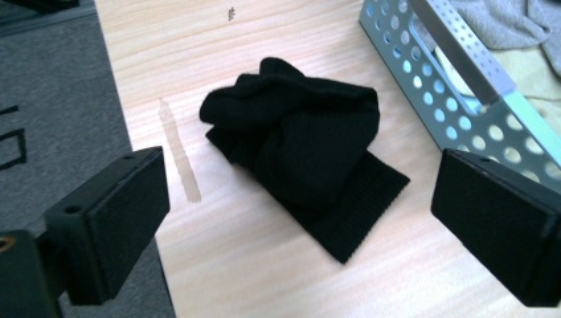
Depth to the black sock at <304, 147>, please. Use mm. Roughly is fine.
The camera is 170 mm from the black sock at <304, 147>.
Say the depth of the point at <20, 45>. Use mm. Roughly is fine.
The point at <20, 45> sits about 991 mm away.
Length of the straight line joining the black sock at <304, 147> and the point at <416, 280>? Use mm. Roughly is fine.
117 mm or so.
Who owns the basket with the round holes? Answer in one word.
Unknown
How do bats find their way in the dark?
Many bats make high-pitched sounds and listen for the echoes.
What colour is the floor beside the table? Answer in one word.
Grey
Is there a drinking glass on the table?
No, there is no drinking glass on the table.
